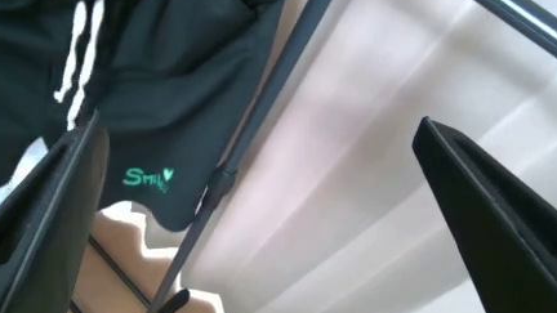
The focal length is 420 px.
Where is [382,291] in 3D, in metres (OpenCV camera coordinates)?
(0.198, 0.261, 0.830)

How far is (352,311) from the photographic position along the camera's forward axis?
0.903 m

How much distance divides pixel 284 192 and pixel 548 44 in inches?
23.94

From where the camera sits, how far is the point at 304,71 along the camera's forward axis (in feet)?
2.291

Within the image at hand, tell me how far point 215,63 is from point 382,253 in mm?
475

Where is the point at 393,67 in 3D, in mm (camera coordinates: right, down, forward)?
(166, -129, 627)

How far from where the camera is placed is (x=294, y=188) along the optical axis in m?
0.864

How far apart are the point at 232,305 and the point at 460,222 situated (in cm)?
116.9

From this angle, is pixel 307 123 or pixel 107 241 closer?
pixel 307 123

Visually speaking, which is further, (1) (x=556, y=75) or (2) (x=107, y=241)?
(2) (x=107, y=241)

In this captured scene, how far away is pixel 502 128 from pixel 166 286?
69.2 cm

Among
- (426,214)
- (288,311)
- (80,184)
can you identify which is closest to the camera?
(80,184)

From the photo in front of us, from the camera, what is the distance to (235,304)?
3.920ft

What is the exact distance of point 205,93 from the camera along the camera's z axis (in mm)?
532

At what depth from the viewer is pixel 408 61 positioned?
0.612 m

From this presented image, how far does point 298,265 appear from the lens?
3.092 feet

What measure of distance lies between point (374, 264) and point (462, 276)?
0.518 ft

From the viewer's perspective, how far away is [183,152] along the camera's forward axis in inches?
23.14

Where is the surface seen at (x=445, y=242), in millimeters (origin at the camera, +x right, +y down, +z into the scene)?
(262, 137, 692)

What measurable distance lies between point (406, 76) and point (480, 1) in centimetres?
28.1

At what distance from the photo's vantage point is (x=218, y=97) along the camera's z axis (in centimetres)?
55.0

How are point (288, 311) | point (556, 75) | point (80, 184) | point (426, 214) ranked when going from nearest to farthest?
point (80, 184) < point (556, 75) < point (426, 214) < point (288, 311)
